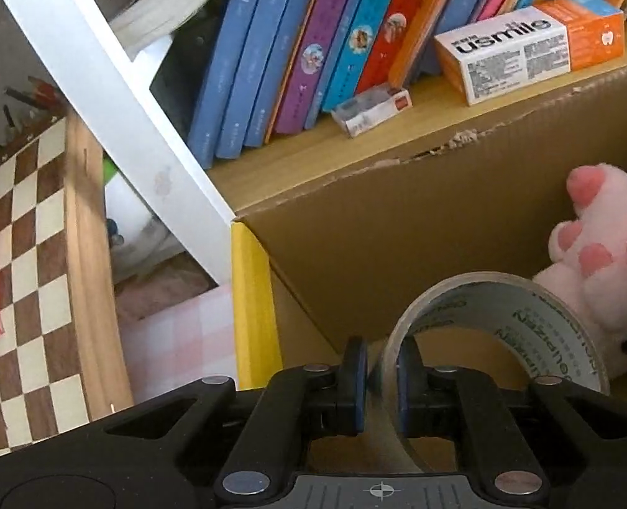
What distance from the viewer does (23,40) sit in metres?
0.443

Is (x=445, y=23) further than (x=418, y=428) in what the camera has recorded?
Yes

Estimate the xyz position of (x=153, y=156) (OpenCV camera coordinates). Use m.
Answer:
(-0.100, -0.059, 0.270)

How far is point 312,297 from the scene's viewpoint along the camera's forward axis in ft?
0.737

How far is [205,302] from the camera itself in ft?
1.129

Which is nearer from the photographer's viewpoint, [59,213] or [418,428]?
[418,428]

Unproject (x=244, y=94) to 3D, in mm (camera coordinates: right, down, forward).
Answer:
(-56, -122, 341)

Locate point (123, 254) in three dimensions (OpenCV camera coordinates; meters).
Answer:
(-0.172, 0.001, 0.393)

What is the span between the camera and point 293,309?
0.211 meters

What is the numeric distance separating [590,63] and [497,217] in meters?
0.194

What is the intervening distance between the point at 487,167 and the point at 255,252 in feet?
0.341

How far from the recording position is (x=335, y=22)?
1.009 ft

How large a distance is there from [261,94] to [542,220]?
0.233m

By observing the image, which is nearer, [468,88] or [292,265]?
[292,265]

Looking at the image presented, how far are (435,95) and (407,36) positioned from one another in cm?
5.1

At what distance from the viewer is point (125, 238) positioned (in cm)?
38.6

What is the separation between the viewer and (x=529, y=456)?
6.3 cm

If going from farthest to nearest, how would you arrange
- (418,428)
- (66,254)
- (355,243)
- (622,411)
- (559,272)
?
1. (66,254)
2. (355,243)
3. (559,272)
4. (418,428)
5. (622,411)

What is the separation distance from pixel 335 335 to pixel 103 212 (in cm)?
19.7

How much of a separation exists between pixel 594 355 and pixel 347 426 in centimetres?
9.1

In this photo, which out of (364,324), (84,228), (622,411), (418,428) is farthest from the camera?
(84,228)

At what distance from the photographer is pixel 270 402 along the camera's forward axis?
87 mm

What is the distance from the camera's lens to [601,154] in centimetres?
18.4
